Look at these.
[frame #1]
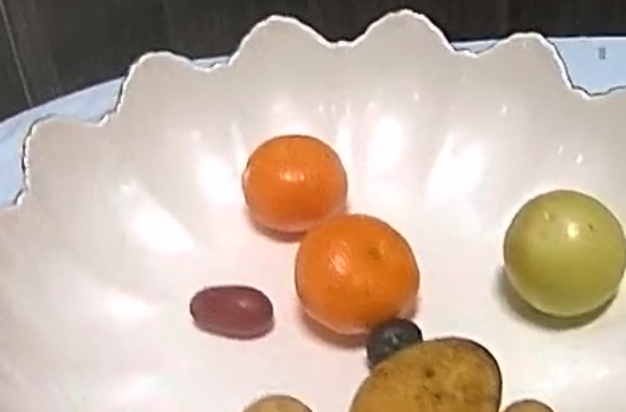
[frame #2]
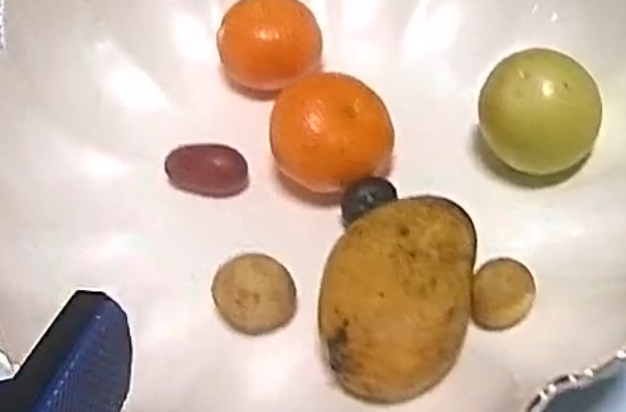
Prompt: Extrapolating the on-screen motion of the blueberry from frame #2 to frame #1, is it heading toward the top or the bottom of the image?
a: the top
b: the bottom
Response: b

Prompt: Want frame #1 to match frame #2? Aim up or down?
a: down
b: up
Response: a

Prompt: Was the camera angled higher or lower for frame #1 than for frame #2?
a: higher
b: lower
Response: a

